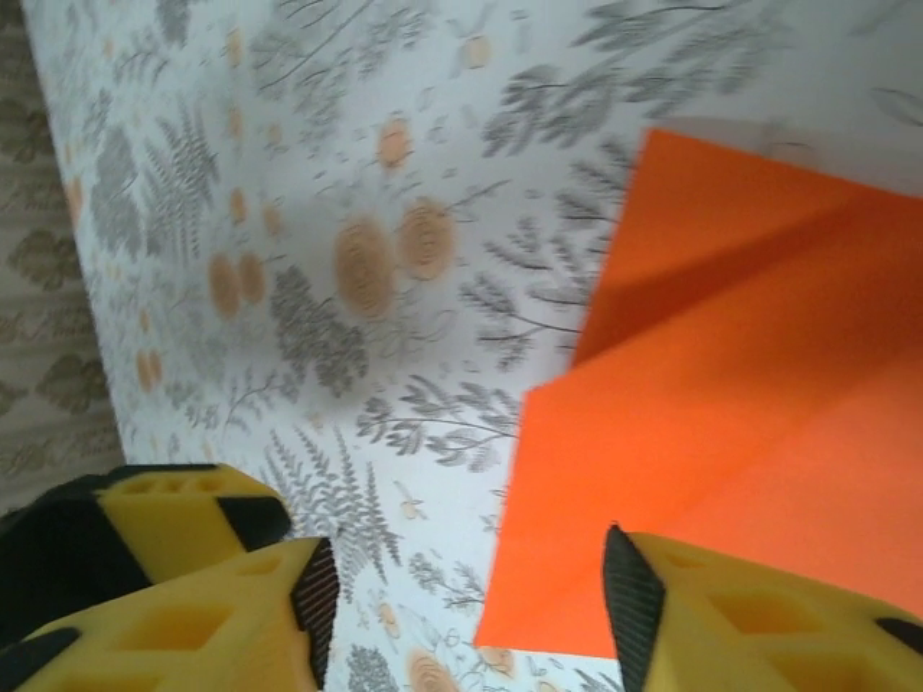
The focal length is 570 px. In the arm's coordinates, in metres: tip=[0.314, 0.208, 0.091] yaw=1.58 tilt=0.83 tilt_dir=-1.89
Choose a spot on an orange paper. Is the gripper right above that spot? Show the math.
Orange paper: pixel (736, 411)
Spot straight below the gripper: (674, 444)
Gap right in the image ≈ 0.013 m
Gap up in the image ≈ 0.010 m
Image right, in the arm's axes = (cos(yaw), sin(yaw)) = (cos(1.58), sin(1.58)) = (-0.009, 1.000)
Image up, in the arm's axes = (-sin(yaw), cos(yaw)) = (-1.000, -0.009)
Move = gap right · image right + gap up · image up = 0.013 · (-0.009, 1.000) + 0.010 · (-1.000, -0.009) = (-0.010, 0.013) m
New position = tip + move = (0.314, 0.208) + (-0.010, 0.013) = (0.304, 0.221) m
Distance to move = √((-0.010)² + 0.013²) = 0.016 m
Lined up (within 0.02 m)? 0.016 < 0.02, so yes
